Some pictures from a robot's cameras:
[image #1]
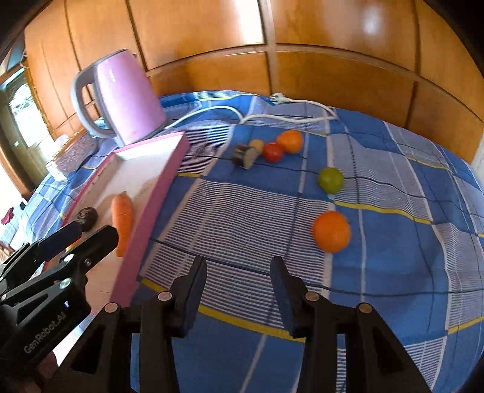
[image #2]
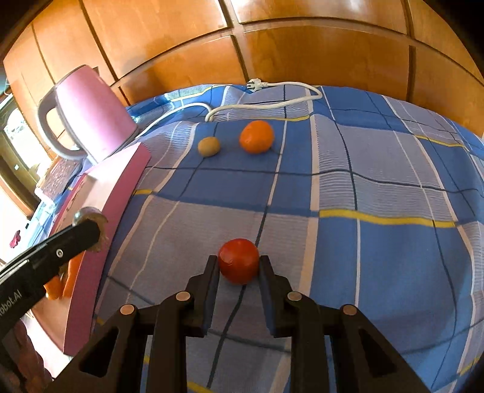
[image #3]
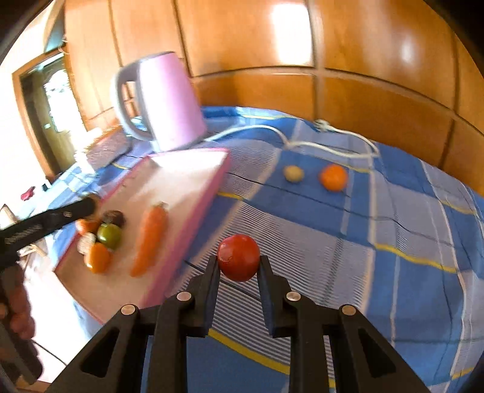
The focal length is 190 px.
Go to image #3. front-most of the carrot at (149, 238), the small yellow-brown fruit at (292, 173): The carrot
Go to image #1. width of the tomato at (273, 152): 0.03 metres
